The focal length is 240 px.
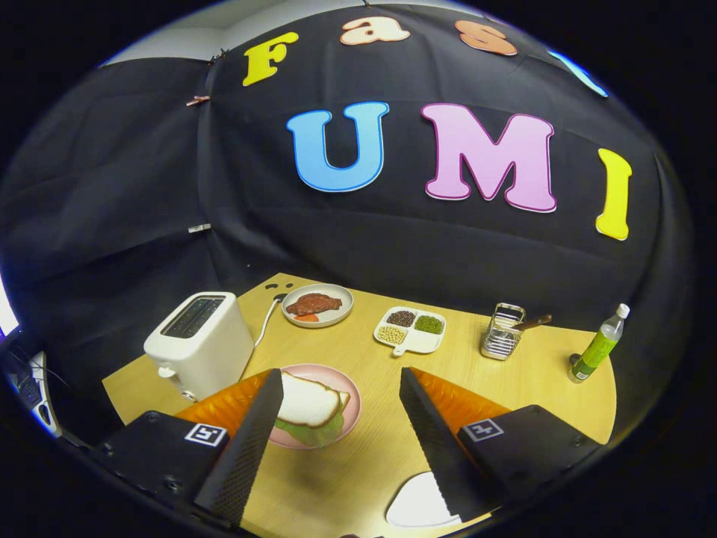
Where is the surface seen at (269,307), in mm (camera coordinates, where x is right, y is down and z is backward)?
(-259, 128, -671)

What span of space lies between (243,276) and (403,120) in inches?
37.81

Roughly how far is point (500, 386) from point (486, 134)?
619 mm

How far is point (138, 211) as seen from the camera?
60.7cm

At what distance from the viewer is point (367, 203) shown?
654mm

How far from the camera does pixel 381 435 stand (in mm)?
298

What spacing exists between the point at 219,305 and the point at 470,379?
50.7 centimetres

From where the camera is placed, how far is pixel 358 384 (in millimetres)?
412

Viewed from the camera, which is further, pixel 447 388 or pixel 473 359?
pixel 473 359

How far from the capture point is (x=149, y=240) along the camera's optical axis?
67.6 cm

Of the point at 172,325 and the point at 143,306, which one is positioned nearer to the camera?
the point at 172,325

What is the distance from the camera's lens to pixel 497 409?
8.3cm

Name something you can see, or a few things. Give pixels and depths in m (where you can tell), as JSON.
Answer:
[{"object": "grey plate", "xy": [340, 310], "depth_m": 0.647}, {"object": "light wooden counter", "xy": [516, 373], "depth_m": 0.379}, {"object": "white toaster", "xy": [200, 344], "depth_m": 0.301}, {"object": "leafy greens", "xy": [314, 432], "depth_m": 0.281}, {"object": "pink plate", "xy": [352, 415], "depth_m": 0.325}, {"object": "wire holder", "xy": [505, 332]}]

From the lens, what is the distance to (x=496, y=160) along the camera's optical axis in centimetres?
45.0

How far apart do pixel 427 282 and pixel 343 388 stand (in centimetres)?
42.1

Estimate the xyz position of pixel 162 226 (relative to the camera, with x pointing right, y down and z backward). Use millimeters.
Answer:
(-762, -206, -719)

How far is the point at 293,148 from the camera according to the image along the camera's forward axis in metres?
0.659

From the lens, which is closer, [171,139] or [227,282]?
[171,139]
